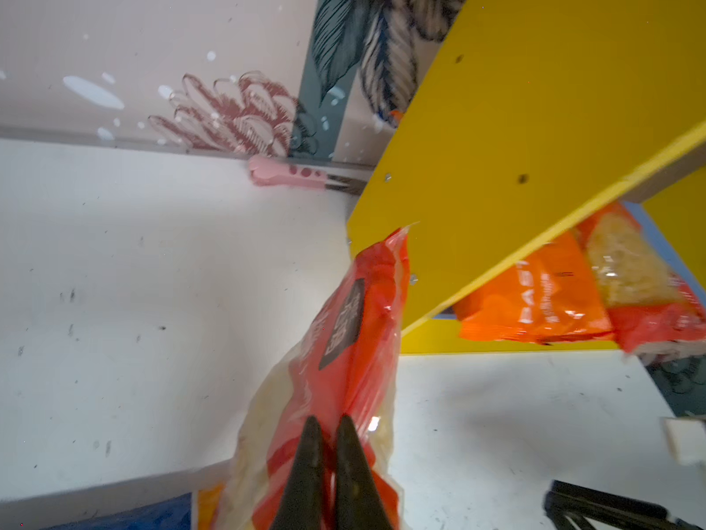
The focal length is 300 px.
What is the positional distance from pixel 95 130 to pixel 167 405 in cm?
39.2

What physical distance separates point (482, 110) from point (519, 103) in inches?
1.27

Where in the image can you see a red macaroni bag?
(340,349)

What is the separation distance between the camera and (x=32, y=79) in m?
0.335

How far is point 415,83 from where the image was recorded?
0.506 meters

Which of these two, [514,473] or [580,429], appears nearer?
[514,473]

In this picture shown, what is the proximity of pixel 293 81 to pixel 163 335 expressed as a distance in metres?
0.377

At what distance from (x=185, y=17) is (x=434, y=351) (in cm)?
51.1

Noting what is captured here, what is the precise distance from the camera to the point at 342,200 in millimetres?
510

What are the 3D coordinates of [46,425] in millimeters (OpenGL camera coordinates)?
(-276, -135, -245)

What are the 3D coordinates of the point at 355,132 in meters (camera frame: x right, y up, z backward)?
(0.003, 0.229, -0.545)

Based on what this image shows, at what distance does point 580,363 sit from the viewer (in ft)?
1.763

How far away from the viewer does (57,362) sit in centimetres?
26.7

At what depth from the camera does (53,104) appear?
36.3 centimetres

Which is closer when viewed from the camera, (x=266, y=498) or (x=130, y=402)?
(x=266, y=498)

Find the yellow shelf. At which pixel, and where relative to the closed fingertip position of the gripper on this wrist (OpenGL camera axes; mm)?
(547, 115), offset (122, 131, -89)

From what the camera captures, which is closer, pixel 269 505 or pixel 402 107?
pixel 269 505

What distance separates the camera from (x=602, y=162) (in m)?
0.157

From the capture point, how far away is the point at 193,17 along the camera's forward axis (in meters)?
0.341
